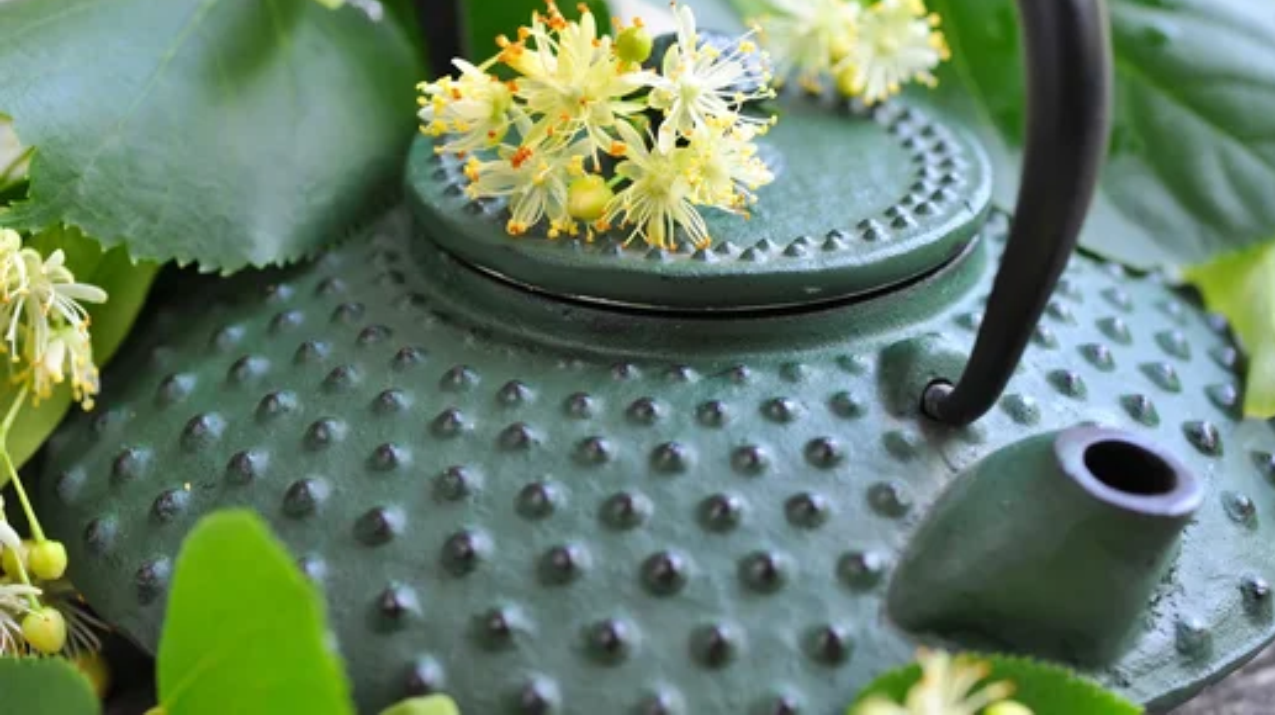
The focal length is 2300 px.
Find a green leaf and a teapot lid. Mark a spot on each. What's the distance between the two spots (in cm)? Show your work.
Green leaf: pixel (1172, 50), depth ≈ 36.4 cm
Teapot lid: pixel (763, 252), depth ≈ 27.9 cm
Gap in the image plane ≈ 7.2 cm
Depth gap = 36.4 − 27.9 = 8.5 cm
Distance = √(gap in the image plane² + depth gap²) = √(7.2² + 8.5²) = 11.1 cm
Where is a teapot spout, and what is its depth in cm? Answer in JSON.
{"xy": [1049, 546], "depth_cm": 25.9}
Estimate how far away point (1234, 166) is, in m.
0.358
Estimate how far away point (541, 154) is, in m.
0.280
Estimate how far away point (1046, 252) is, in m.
0.263
